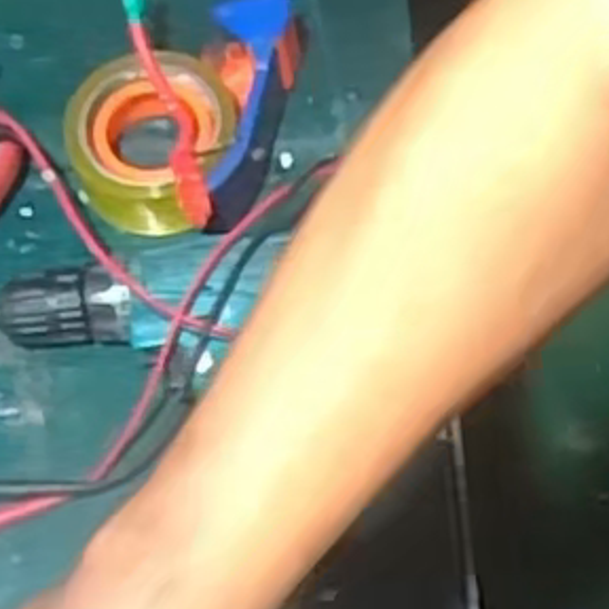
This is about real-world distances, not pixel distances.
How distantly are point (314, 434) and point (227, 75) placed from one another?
1.621 feet

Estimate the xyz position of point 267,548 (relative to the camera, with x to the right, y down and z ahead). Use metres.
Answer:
(-0.010, 0.068, 0.375)

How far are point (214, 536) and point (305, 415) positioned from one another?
0.148 feet

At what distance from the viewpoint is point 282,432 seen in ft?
1.200

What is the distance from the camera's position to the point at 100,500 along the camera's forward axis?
69.7cm

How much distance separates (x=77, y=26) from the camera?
851mm

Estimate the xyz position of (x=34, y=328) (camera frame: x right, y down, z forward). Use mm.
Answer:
(-148, 13, 723)

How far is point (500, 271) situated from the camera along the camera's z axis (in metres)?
0.358

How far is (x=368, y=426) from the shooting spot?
364mm

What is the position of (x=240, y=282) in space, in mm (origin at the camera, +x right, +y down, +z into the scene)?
(-35, -12, 711)

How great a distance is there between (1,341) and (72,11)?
9.46 inches

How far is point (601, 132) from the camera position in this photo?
0.343 meters

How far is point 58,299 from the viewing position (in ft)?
2.346

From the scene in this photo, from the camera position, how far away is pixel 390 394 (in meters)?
0.363

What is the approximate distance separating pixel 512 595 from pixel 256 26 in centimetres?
86.3

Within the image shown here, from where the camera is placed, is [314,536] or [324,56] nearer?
[314,536]

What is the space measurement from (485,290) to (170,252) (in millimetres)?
377

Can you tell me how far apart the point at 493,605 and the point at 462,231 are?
1131 mm

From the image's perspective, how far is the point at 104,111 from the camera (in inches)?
30.08
